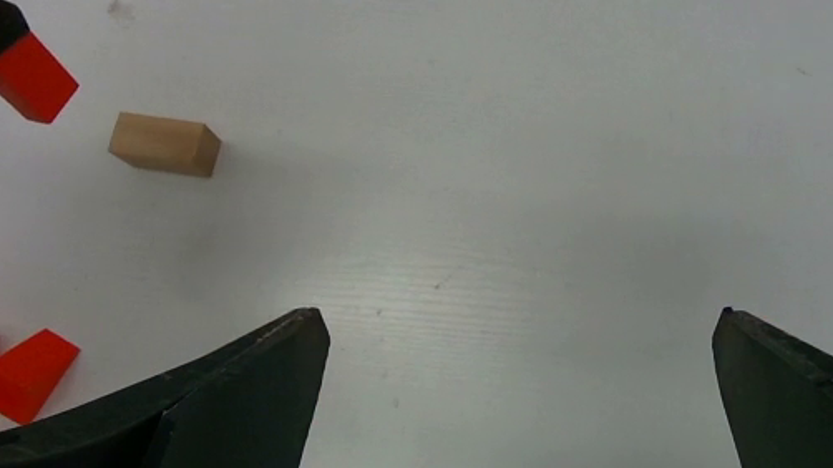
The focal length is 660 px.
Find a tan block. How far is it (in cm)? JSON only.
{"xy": [150, 143], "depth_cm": 36.3}
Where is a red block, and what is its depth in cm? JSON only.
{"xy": [29, 77], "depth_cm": 27.3}
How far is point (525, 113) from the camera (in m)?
0.399
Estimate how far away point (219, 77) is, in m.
0.400
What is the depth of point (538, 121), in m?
0.398
